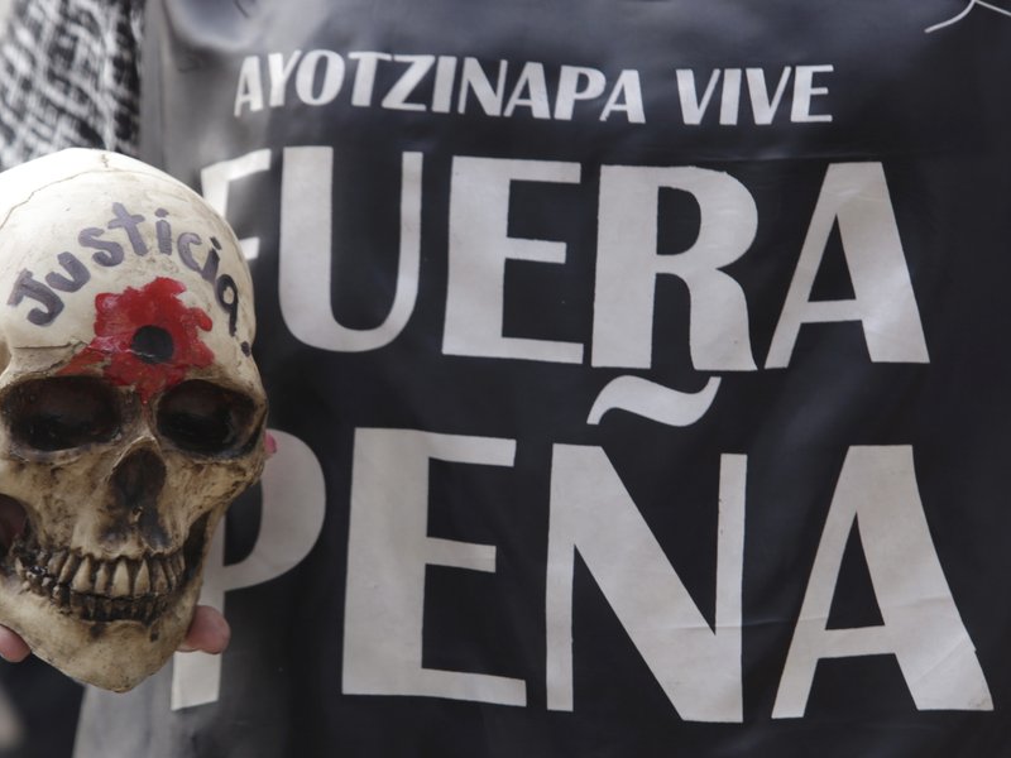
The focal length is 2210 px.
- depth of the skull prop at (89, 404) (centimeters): 73.1
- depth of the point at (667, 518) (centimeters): 79.7
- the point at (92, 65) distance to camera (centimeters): 91.1
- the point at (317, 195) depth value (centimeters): 81.7
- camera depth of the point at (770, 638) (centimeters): 79.1
